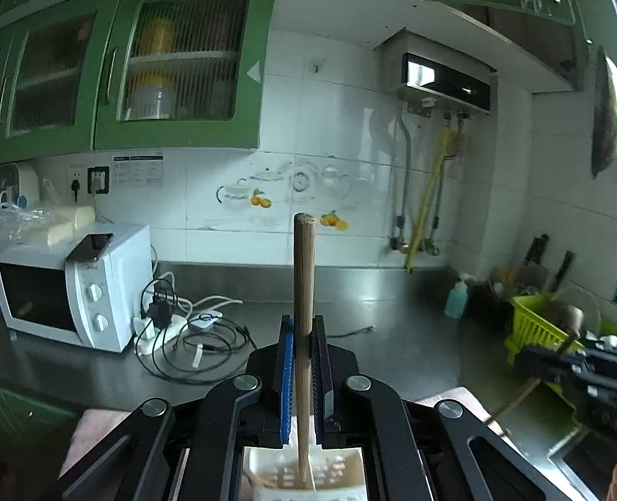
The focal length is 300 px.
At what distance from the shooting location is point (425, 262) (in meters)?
1.084

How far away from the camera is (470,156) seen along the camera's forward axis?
0.959 meters

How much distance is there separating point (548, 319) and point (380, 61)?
95.8 centimetres

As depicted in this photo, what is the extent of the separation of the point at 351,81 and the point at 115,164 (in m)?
0.800

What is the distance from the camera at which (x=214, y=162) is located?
0.844 meters

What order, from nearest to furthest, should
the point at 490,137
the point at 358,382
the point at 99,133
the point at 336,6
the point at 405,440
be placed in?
1. the point at 405,440
2. the point at 358,382
3. the point at 99,133
4. the point at 336,6
5. the point at 490,137

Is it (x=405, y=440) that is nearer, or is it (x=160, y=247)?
(x=405, y=440)

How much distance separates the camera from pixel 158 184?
82.3 cm

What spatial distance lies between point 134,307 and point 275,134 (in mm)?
639

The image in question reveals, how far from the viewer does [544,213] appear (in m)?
0.843

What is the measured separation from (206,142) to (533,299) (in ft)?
3.173

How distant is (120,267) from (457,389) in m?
0.818

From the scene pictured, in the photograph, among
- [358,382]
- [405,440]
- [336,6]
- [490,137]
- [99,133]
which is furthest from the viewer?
[490,137]

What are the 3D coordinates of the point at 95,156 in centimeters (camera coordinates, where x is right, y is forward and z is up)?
(-68.4, 74.2, 30.2)

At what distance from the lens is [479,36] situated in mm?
541

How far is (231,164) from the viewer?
2.813 feet

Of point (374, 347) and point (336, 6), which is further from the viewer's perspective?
point (374, 347)

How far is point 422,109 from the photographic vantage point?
2.996 feet

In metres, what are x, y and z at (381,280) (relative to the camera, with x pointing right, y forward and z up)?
(0.265, 1.056, -0.109)

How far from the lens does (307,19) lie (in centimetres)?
64.8

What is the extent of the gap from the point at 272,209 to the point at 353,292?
0.407 meters

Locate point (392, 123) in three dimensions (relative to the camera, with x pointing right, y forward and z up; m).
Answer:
(0.282, 0.908, 0.428)

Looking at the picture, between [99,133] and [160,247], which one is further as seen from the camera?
[160,247]
